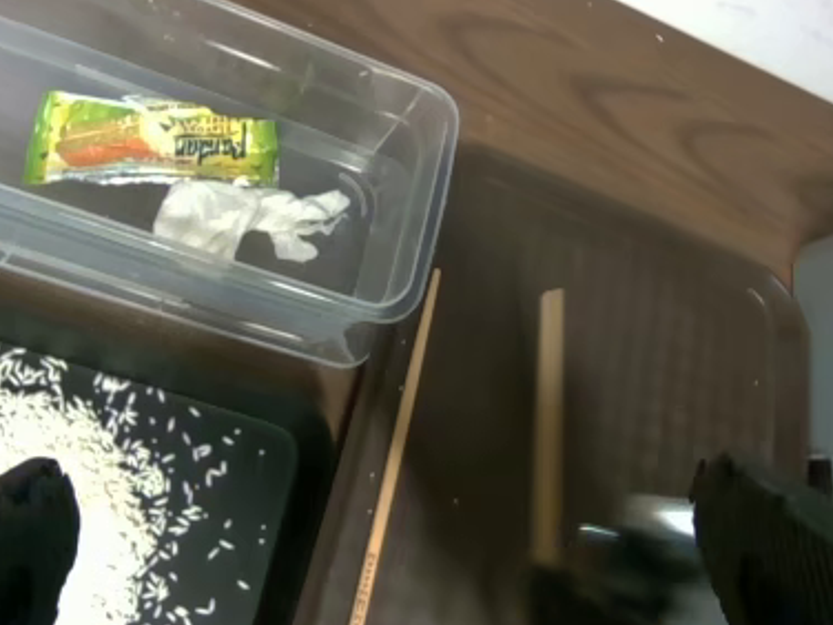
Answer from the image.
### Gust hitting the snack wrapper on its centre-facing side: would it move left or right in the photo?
left

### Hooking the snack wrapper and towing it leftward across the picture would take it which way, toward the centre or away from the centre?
away from the centre

